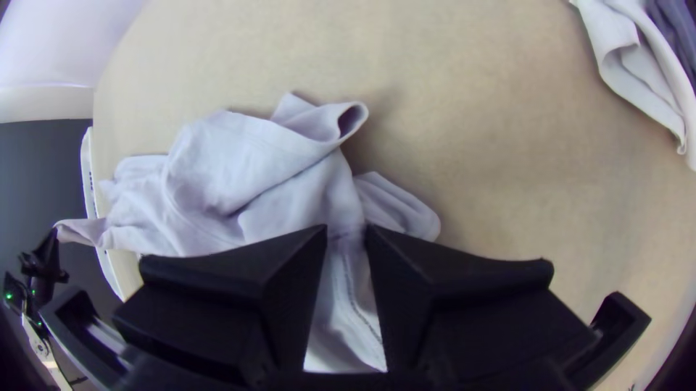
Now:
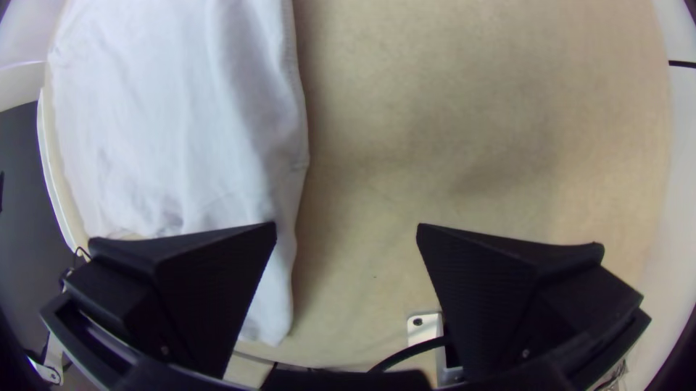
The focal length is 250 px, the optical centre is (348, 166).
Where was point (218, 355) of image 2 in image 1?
on the gripper
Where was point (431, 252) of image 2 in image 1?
on the gripper
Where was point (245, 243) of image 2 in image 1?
on the gripper
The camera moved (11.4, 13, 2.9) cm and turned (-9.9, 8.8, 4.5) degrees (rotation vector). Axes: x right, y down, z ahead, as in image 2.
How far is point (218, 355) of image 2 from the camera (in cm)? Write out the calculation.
In image 1: it moves with the camera, so can't triangulate
Depth by eye ~ 5.6 cm
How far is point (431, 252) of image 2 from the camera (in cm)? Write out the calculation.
In image 1: it moves with the camera, so can't triangulate
Depth by eye ~ 9.4 cm
